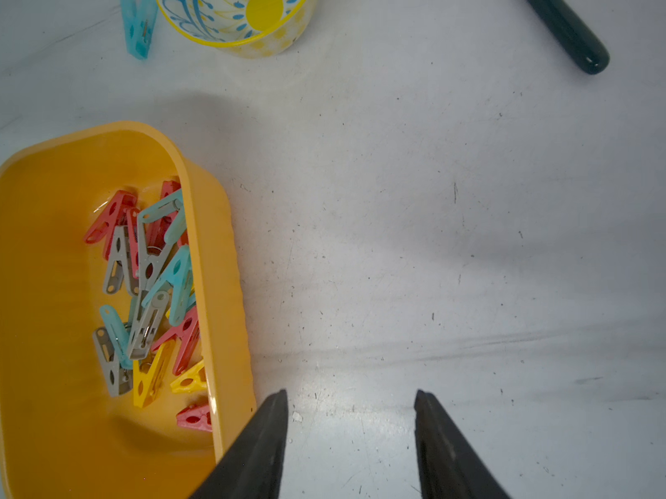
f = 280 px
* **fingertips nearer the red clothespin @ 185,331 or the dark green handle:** The red clothespin
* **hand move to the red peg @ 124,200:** 19.5 centimeters to the left, then 1.7 centimeters up, then 16.4 centimeters forward
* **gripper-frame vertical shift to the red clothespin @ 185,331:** 6.4 centimeters down
